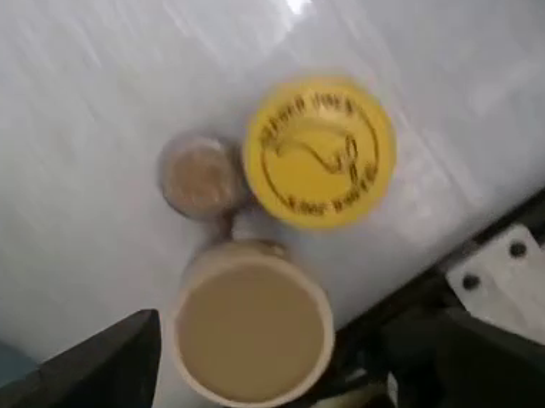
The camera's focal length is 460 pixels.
Between the tan-lidded jar located at [251, 325] and the small grey-topped jar located at [201, 174], the object deeper in the scene is the small grey-topped jar.
The width across the yellow-lidded jar located at [318, 150] works out to 4.8 centimetres.
